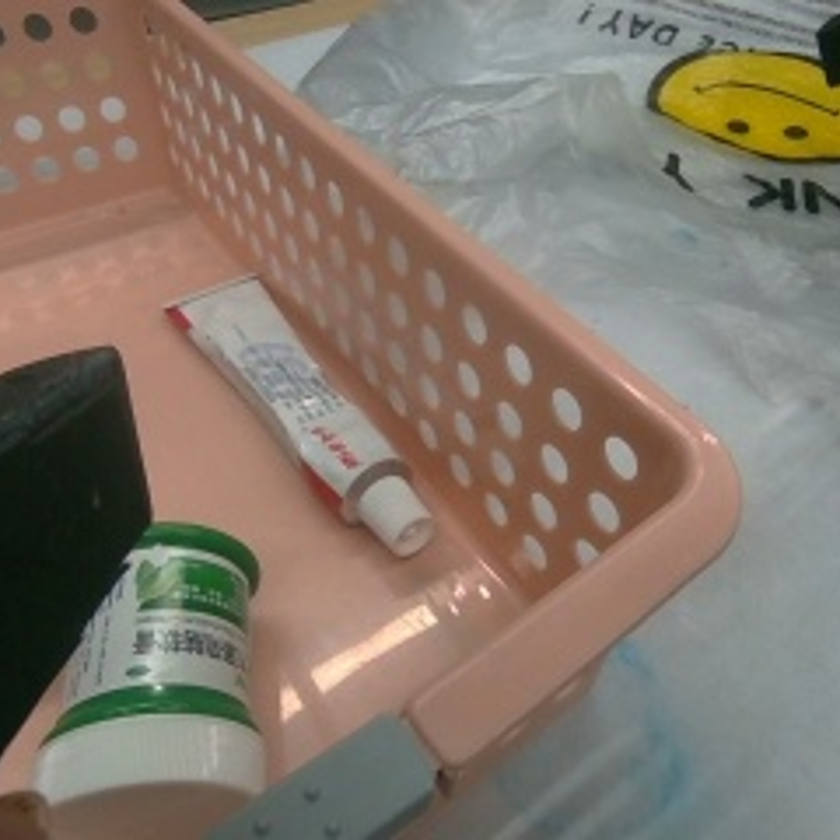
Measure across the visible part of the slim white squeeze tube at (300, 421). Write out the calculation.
Actual span ≈ 2.0 cm
Edges: (281, 438), (335, 393)
Span in the image = √((335 − 281)² + (438 − 393)²) = 70 px
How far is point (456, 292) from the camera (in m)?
0.164
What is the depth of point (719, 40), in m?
0.443
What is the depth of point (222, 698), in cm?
14.3
